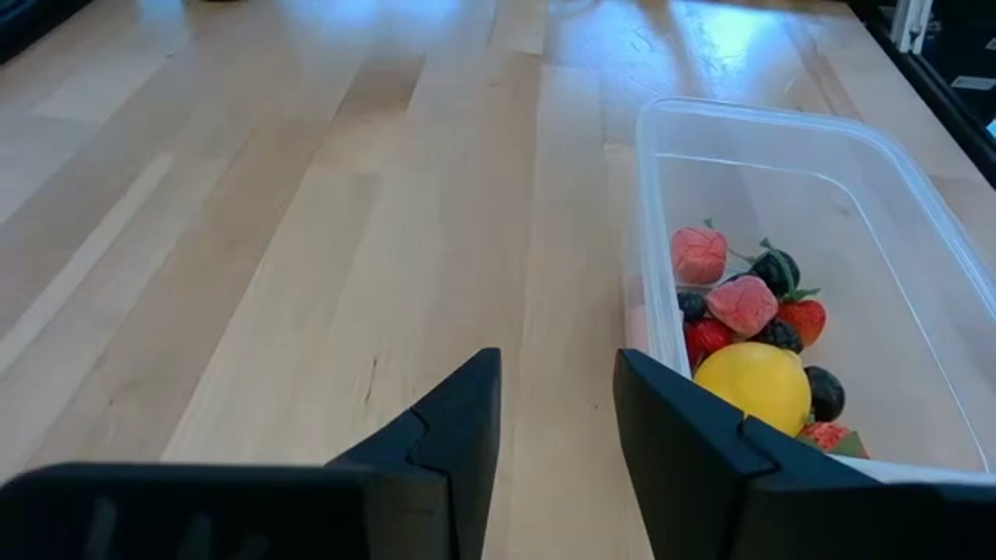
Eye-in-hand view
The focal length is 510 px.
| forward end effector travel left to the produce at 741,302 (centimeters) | 13.4 |
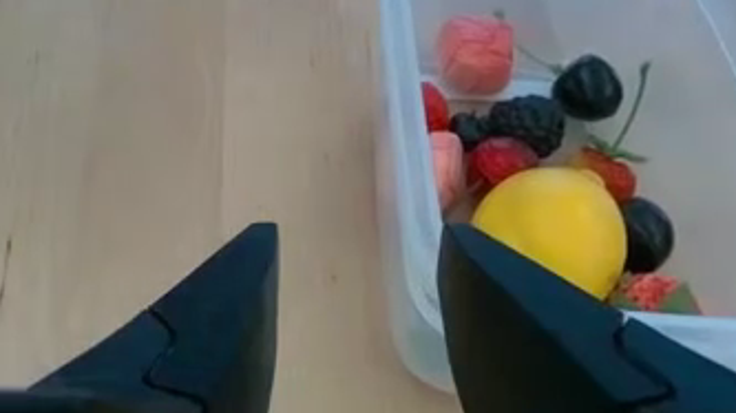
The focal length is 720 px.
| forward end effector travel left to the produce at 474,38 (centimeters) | 18.9 |
